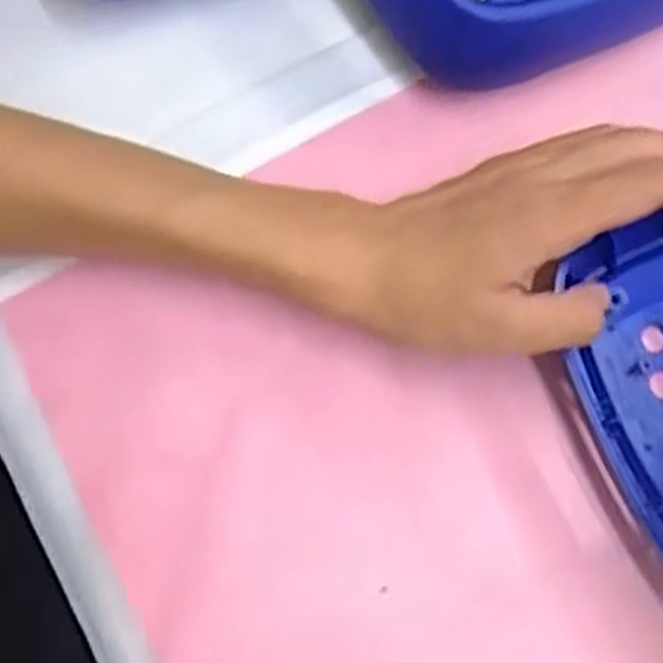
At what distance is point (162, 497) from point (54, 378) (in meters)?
0.064

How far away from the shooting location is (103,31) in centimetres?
42.2

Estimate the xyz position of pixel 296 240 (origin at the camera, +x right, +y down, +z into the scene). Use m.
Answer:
(-0.013, -0.035, 0.353)

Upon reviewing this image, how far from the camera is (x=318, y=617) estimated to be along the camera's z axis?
0.379 meters

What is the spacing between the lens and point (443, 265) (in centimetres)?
34.2

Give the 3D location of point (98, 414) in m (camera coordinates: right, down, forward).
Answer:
(-0.090, 0.030, 0.391)

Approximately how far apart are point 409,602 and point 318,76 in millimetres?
220

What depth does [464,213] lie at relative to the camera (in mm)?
345

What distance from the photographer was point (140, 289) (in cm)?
38.7

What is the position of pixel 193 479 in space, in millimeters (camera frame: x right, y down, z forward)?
(-52, 55, 389)

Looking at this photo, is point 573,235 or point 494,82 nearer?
point 573,235

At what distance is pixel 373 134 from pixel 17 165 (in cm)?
14.7

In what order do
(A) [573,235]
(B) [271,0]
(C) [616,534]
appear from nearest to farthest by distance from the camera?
(A) [573,235]
(C) [616,534]
(B) [271,0]

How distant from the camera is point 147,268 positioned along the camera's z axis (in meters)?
0.383

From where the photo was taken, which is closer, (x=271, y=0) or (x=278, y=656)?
(x=278, y=656)

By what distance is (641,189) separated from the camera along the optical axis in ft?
1.058

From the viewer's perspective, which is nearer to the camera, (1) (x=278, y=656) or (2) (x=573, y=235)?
(2) (x=573, y=235)

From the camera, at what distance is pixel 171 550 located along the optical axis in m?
0.388

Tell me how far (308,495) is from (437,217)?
121 millimetres

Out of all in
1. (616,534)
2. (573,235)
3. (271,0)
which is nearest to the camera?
(573,235)

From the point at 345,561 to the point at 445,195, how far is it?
14.6cm

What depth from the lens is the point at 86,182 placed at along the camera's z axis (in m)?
0.347

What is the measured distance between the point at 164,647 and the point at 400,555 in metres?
0.094
